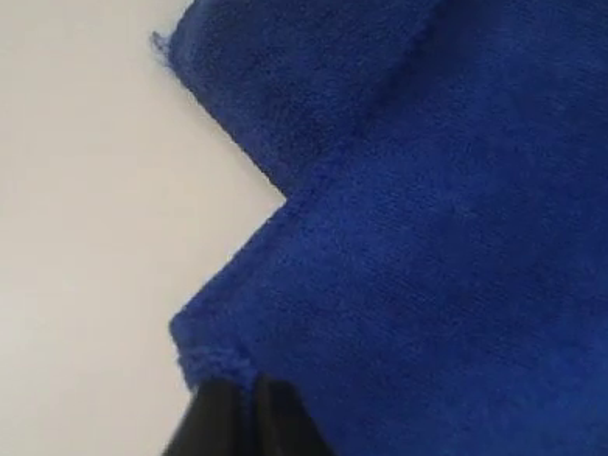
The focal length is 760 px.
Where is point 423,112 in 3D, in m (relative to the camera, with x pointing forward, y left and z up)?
(0.194, -0.029, 0.029)

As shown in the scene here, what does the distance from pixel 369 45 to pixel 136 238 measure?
0.295 feet

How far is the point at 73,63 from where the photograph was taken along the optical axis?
0.24m

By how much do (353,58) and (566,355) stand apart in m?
0.09

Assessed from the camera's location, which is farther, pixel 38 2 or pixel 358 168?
pixel 38 2

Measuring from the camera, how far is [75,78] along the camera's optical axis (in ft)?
0.80

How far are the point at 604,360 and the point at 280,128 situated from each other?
0.10 metres

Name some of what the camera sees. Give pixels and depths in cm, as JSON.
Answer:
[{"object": "towel", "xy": [485, 285], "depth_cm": 18.0}]

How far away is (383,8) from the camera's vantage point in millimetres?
207

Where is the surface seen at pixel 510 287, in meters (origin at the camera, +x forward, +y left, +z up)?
(0.179, -0.047, -0.013)

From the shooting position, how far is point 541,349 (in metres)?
0.17

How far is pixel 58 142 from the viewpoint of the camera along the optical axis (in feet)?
0.80

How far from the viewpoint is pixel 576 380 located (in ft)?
0.56

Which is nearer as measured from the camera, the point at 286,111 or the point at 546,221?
the point at 546,221

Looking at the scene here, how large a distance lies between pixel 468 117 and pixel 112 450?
14.3 cm

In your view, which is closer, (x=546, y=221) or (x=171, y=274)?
(x=546, y=221)

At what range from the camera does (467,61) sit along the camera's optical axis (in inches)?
7.62

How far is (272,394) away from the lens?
0.353 feet
